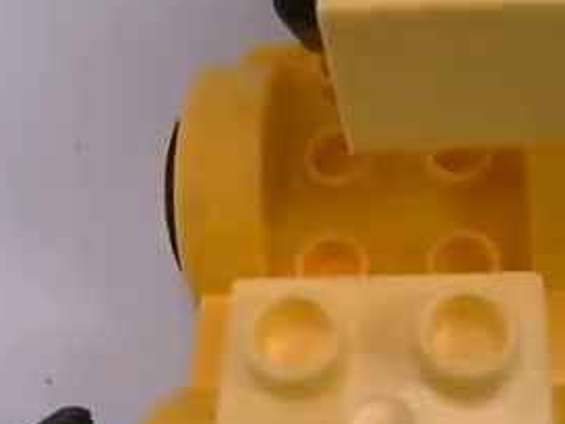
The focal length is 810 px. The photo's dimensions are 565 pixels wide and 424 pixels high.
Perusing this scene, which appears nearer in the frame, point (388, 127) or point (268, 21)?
point (388, 127)

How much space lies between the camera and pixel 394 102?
7.0cm

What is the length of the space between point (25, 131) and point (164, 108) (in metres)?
0.03

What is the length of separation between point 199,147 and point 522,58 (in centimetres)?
4.9

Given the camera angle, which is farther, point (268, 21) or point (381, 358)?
point (268, 21)

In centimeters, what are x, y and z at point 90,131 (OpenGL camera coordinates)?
(-3.4, 1.5, -15.2)

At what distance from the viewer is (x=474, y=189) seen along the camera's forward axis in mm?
100

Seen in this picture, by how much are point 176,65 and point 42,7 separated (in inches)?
1.39

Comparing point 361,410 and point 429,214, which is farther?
point 429,214

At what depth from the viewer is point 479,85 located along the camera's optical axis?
0.07 m

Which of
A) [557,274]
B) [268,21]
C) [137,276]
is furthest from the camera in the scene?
[268,21]

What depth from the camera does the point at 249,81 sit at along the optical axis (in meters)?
0.10

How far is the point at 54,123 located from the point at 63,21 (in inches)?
1.00

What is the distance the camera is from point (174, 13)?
16.3 centimetres

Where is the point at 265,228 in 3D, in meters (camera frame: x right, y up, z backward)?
(-0.002, -0.002, -0.101)

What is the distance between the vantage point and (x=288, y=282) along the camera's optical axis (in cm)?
8.2

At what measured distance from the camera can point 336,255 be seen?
10.2cm

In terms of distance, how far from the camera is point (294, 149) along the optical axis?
4.20 inches

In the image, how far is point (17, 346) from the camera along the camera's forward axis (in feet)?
0.44

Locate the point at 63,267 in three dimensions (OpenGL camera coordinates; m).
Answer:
(-0.035, -0.009, -0.139)

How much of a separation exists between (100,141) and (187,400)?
0.237 feet

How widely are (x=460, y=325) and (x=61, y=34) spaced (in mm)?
116

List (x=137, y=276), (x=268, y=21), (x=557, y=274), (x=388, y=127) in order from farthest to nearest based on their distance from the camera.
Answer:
1. (x=268, y=21)
2. (x=137, y=276)
3. (x=557, y=274)
4. (x=388, y=127)
